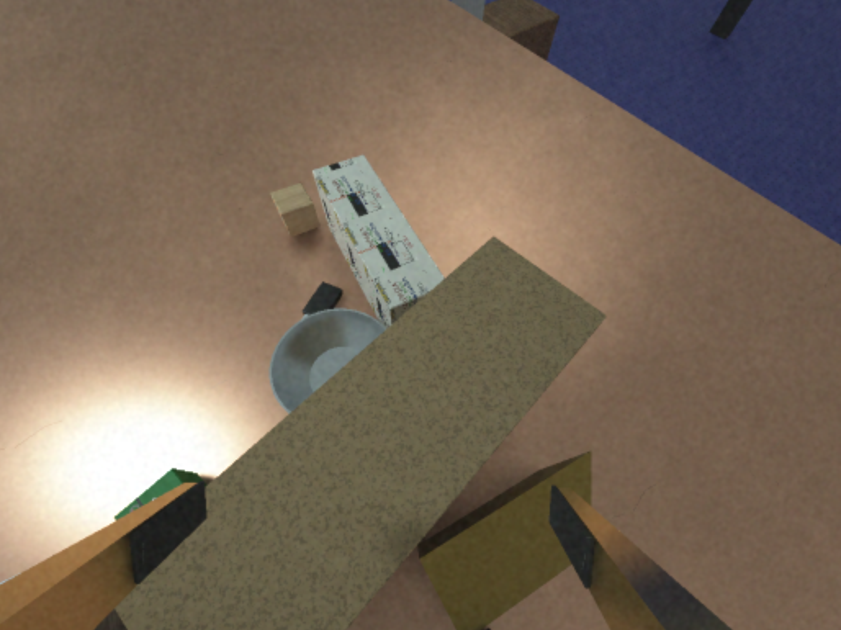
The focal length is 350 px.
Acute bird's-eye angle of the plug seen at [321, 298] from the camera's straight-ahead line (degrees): 22
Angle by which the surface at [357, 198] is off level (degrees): 0
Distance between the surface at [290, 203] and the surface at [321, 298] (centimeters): 9.7
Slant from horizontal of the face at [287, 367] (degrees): 49
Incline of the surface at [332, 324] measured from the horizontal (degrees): 50
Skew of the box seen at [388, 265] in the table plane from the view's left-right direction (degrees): 63
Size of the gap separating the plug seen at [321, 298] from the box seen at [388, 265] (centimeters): 1.7
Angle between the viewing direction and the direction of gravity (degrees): 31
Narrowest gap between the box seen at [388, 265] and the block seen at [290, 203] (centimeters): 0.9
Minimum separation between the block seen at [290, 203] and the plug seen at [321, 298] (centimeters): 6.8
